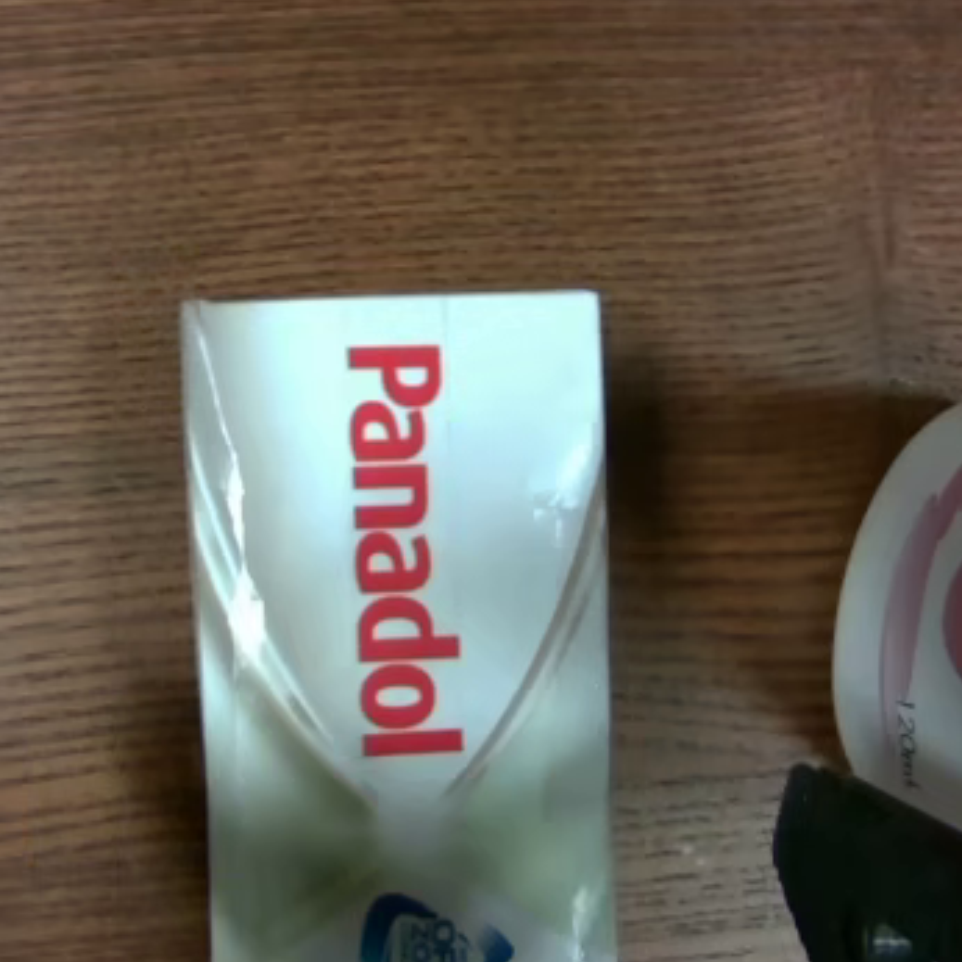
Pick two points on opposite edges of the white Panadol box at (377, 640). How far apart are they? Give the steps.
True size ≈ 4.9 cm
Opposite edges: (199, 646), (608, 634)
Size in the image = √((608 − 199)² + (646 − 634)²) = 409 px
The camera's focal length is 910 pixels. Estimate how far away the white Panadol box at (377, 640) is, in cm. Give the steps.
Depth = focal length × true size ÷ size in the image = 910 × 4.9 ÷ 409 = 10.9 cm
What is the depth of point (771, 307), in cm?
13.8
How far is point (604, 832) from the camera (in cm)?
10.7
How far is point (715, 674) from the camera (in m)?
0.14
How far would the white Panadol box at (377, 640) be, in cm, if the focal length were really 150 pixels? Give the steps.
Depth = focal length × true size ÷ size in the image = 150 × 4.9 ÷ 409 = 1.8 cm
